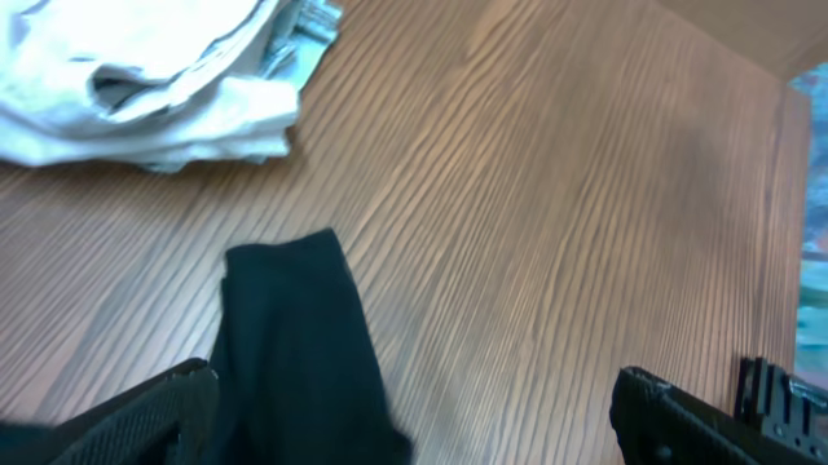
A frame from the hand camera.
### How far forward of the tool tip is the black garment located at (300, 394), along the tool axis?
0.138 m.

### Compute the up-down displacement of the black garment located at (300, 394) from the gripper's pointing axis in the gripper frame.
0.153 m down.

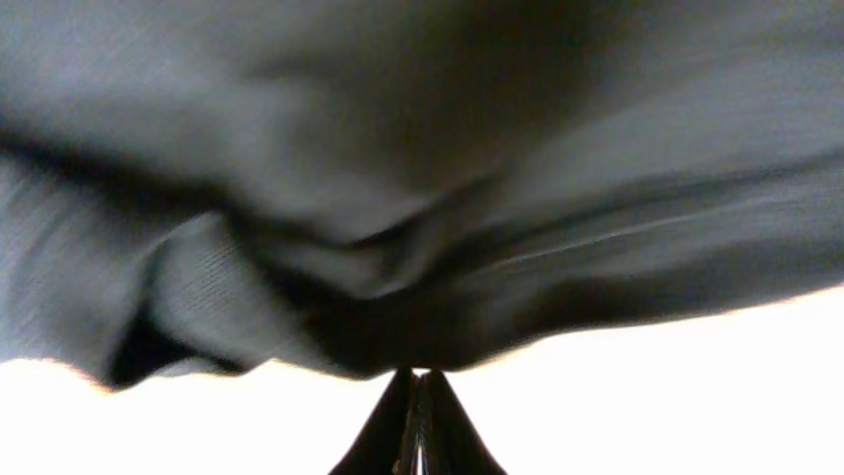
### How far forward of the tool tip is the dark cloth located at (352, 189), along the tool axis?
0.027 m.

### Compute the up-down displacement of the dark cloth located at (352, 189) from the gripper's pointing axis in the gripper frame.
0.038 m up.

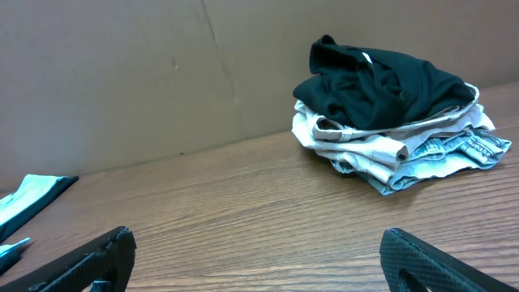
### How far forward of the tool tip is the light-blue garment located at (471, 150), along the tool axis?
0.240 m.

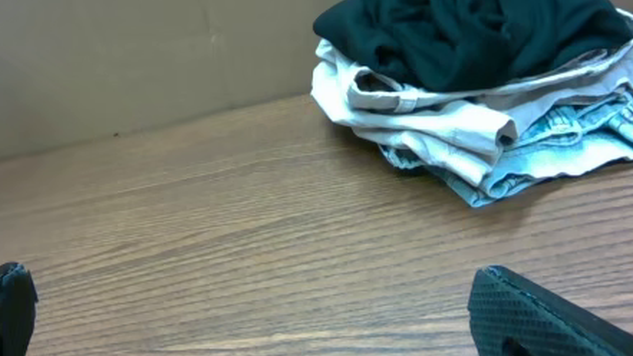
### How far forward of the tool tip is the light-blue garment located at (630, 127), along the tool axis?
0.241 m.

